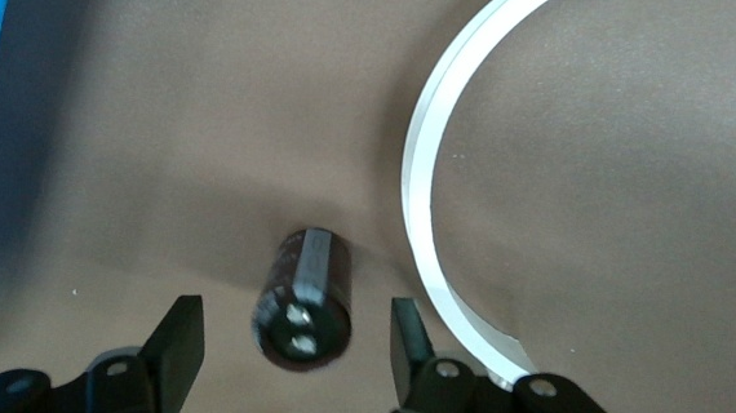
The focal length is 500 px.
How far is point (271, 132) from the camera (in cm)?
17.9
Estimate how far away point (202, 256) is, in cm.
19.2
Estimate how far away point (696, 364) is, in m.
0.197
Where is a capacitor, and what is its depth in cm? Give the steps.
Location: (301, 324)
Opposite edges: (258, 300), (349, 300)
Apparent size = 349 - 258 = 91 px
Physical size ≈ 2.6 cm
Depth = focal length · physical size / apparent size = 500 · 2.6 / 91 = 14.3 cm
